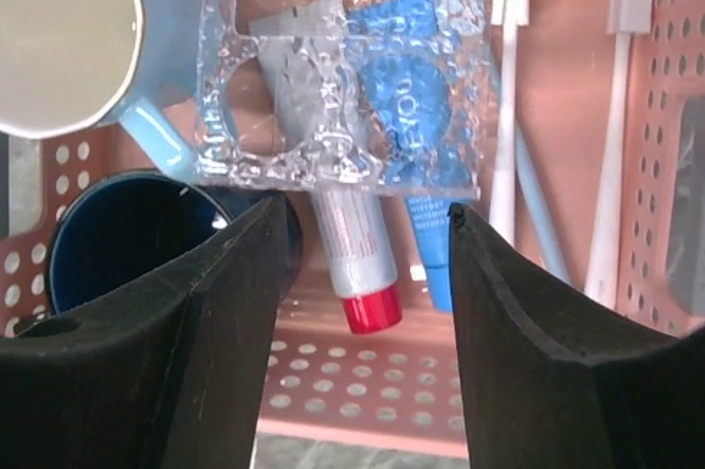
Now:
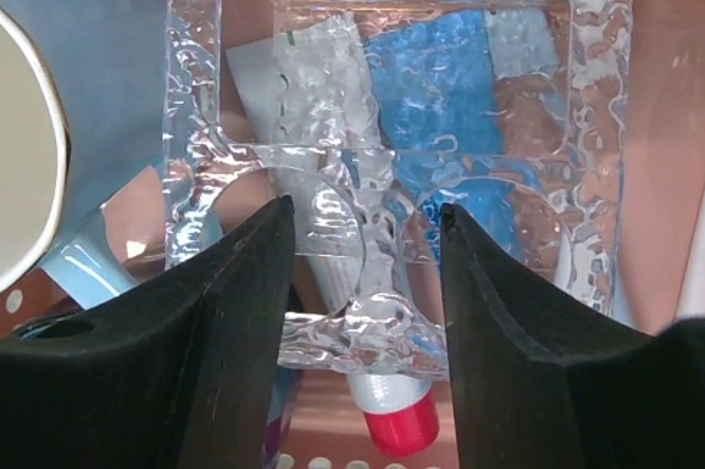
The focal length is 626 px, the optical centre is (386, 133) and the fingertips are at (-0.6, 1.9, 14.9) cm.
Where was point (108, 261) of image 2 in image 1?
[162, 116]
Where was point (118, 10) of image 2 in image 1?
out of view
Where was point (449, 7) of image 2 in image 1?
out of view
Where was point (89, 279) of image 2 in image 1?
[149, 126]
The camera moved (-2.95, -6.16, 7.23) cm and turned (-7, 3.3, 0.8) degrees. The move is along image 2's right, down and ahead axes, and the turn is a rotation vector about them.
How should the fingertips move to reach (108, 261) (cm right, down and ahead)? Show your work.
Match in image 1: (162, 116)
Lens distortion: small
Corrected for the turn = (162, 116) rotated by (7, -3.3, -0.8) degrees = (117, 41)
Shift in y = 41 - 261 = -220 px
Pixels from centre = 41 - 133 = -92 px
Depth = (focal length * move down - pixels from centre * move ahead) / shift = (626 * (-6.16) - (-92) * 7.23) / (-220) = (-3856.16 - (-665.16)) / (-220) = -3191 / (-220) = 14.5 cm
Right of the camera = (x - centre x) * depth / focal length = (108 - 386) * 14.5 / 626 = -6.4 cm
Down from the camera = (y - centre y) * depth / focal length = (261 - 133) * 14.5 / 626 = 3.0 cm
From the fingertips = (right, down, depth) - fingertips = (-6.4, 3.0, 14.5) - (-0.6, 1.9, 14.9) = (-5.8, 1.1, -0.4) cm
Between the fingers? no
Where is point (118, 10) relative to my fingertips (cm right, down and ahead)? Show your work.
Match in image 1: out of view, so can't triangulate
Depth by eye ≈ 15.8 cm
Right of the camera = (x - centre x) * depth / focal length = (118 - 386) * 15.8 / 626 = -6.8 cm
Down from the camera = (y - centre y) * depth / focal length = (10 - 133) * 15.8 / 626 = -3.1 cm
From the fingertips = (right, down, depth) - fingertips = (-6.8, -3.1, 15.8) - (-0.6, 1.9, 14.9) = (-6.2, -5.0, 0.9) cm
Between the fingers? no
